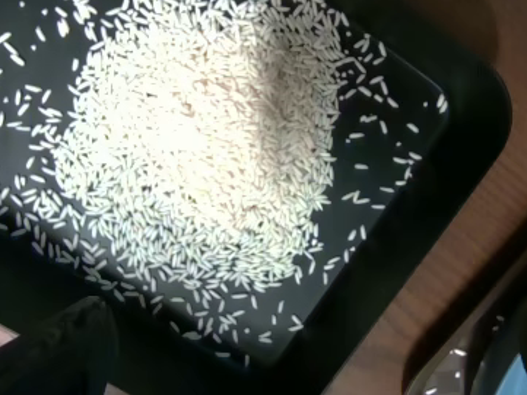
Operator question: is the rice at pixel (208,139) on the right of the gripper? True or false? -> False.
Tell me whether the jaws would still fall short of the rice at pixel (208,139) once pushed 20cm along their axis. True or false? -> False.
